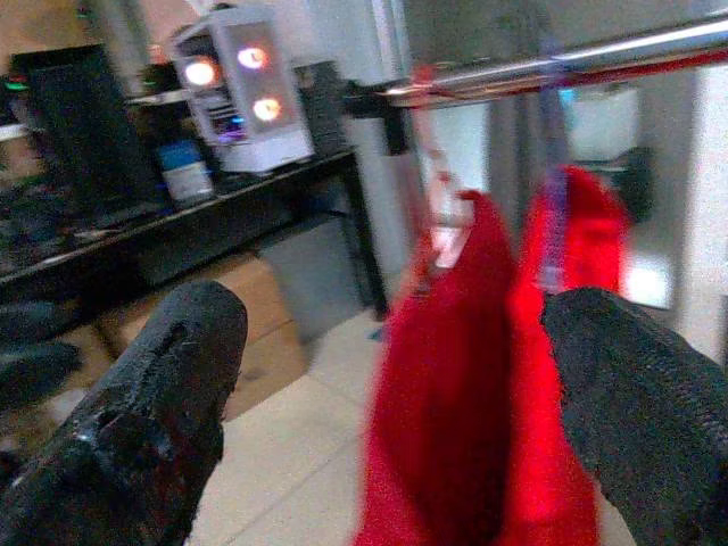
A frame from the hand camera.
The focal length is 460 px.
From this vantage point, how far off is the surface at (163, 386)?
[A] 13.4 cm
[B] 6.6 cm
B
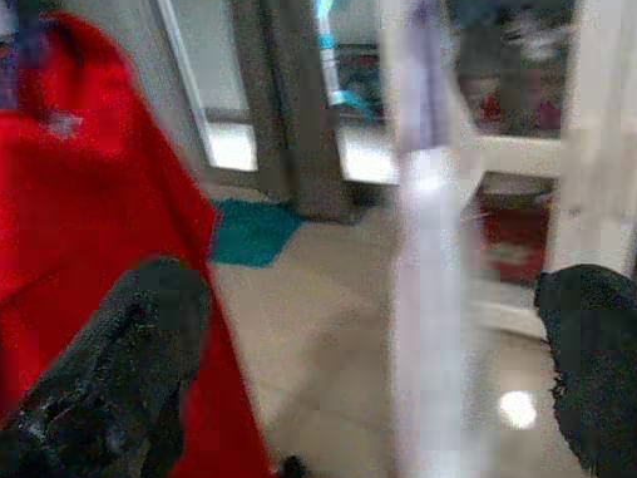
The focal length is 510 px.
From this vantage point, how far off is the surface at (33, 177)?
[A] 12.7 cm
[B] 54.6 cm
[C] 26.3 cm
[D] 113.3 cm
C
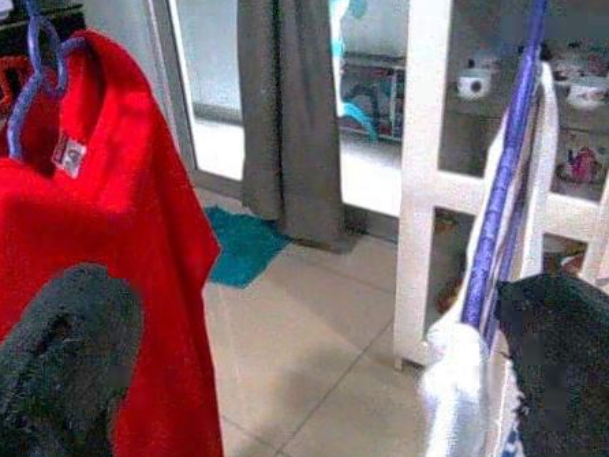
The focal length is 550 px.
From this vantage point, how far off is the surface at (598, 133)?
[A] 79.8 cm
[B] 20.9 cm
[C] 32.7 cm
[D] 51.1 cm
A
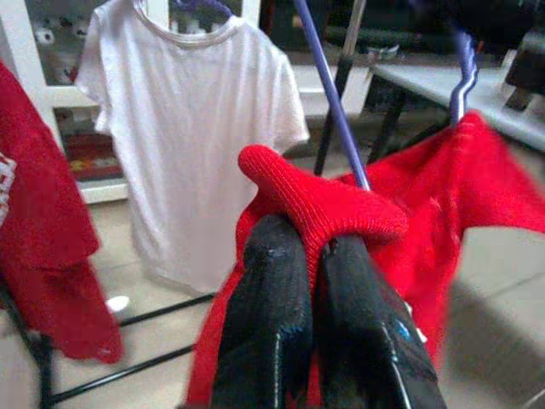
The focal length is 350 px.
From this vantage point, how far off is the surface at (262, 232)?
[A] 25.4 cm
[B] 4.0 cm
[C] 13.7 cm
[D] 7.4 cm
D
